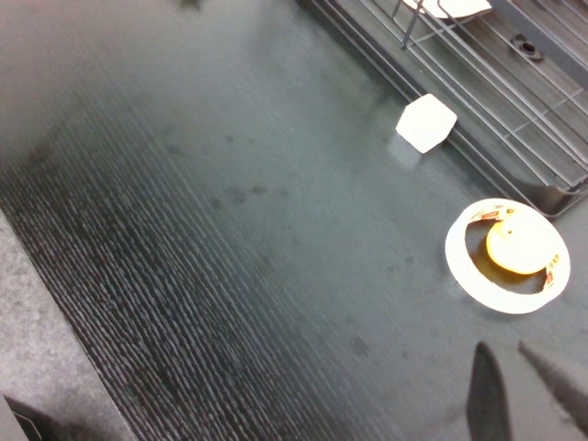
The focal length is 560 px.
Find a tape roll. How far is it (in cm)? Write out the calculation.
Location: (515, 255)
Edge pixels: (463, 212), (550, 299)
Size in pixels = √((550 − 463)² + (299 − 212)²) = 123 px
Real size ≈ 9.1 cm
Depth = focal length × real size ÷ size in pixels = 560 × 9.1 ÷ 123 = 41.4 cm
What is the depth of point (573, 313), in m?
0.438
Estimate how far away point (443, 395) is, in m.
0.385
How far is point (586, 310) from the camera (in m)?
0.441
